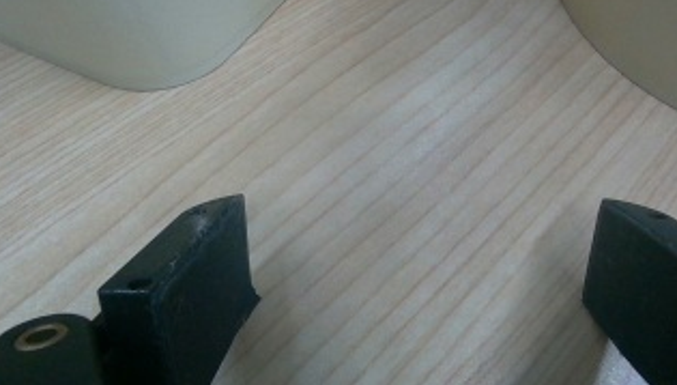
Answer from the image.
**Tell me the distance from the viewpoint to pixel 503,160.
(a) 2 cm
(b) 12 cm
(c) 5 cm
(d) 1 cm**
(b) 12 cm

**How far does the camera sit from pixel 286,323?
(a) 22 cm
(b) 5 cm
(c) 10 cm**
(c) 10 cm

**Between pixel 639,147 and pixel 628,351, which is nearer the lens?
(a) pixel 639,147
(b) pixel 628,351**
(b) pixel 628,351

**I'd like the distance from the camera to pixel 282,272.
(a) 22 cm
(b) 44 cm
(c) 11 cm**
(c) 11 cm

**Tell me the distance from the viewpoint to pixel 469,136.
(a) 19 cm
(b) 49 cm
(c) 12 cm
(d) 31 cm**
(c) 12 cm

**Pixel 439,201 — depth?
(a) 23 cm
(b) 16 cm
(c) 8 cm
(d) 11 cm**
(d) 11 cm

